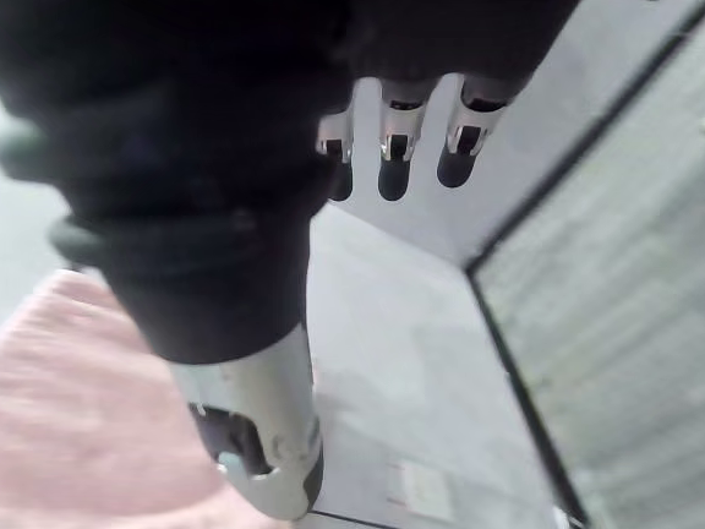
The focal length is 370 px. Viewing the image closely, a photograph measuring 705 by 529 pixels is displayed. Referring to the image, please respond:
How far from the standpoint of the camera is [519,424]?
0.81 m

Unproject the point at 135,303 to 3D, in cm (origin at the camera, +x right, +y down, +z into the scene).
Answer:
(-4.2, 0.7, 6.9)

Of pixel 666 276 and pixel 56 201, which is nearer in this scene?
pixel 56 201

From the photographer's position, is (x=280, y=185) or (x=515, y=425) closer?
(x=280, y=185)

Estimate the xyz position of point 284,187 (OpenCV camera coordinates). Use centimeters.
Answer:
(-1.1, -1.3, 6.2)

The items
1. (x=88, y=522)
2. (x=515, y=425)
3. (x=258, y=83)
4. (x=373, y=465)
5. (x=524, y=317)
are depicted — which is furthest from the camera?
(x=524, y=317)

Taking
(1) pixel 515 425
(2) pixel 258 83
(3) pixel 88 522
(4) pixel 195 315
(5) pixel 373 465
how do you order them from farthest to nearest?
1. (1) pixel 515 425
2. (5) pixel 373 465
3. (3) pixel 88 522
4. (4) pixel 195 315
5. (2) pixel 258 83

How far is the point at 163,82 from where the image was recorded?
1.77 inches

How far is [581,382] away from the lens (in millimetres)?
905

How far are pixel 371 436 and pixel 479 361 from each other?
43.2 cm

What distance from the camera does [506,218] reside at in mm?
1184

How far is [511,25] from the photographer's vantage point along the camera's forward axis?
0.221 feet

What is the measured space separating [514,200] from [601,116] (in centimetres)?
28.9

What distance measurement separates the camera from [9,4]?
0.04 metres

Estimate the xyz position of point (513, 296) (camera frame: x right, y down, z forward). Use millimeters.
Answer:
(491, 100, 1147)

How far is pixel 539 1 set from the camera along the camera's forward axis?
0.07 meters

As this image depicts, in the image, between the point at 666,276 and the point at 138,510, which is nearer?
the point at 138,510

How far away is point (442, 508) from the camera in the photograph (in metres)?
0.57

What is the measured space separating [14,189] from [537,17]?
789mm

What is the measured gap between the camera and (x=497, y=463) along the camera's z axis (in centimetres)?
69.7

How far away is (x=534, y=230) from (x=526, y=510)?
2.593 feet

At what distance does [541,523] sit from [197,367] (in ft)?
2.47

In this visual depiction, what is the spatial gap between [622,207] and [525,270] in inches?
11.15
